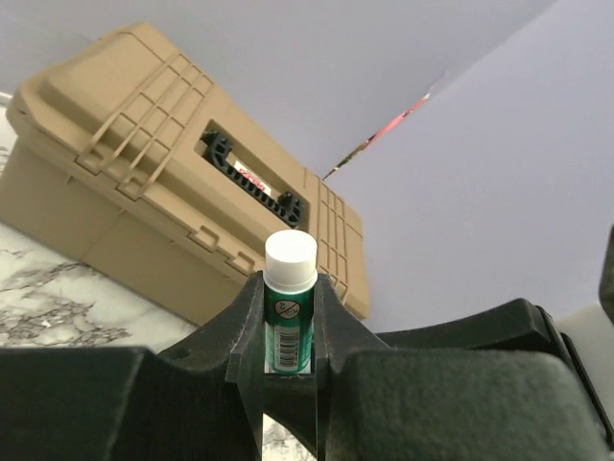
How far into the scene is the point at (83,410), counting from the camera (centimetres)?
3.0 centimetres
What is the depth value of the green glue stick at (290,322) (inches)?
5.4 inches
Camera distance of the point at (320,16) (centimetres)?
60.7 centimetres
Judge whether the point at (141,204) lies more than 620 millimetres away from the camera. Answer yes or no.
no
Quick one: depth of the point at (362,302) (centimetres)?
48.1 centimetres
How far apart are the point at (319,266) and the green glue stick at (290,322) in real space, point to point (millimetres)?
310 millimetres
